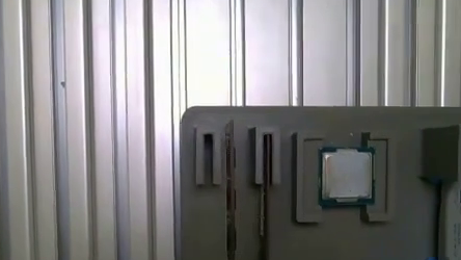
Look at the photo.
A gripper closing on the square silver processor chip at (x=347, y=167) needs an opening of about 3.4 cm.
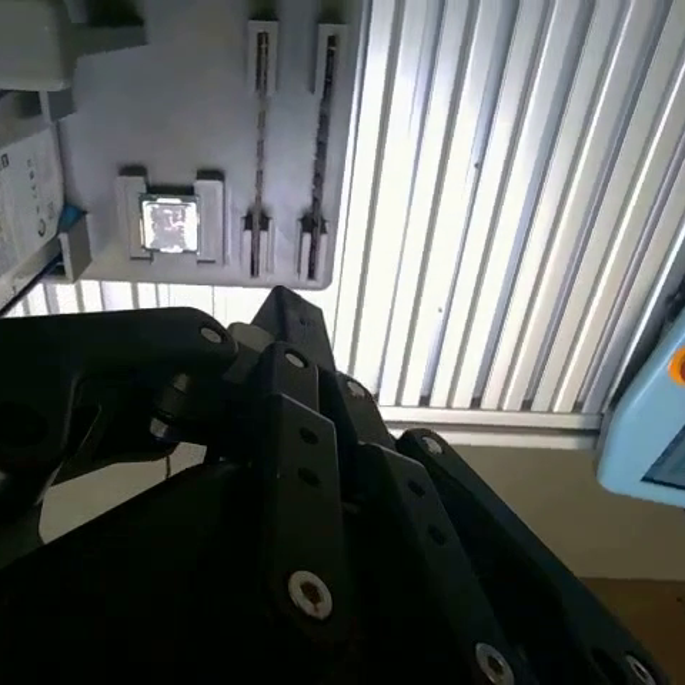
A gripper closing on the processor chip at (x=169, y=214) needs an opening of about 3.4 cm.
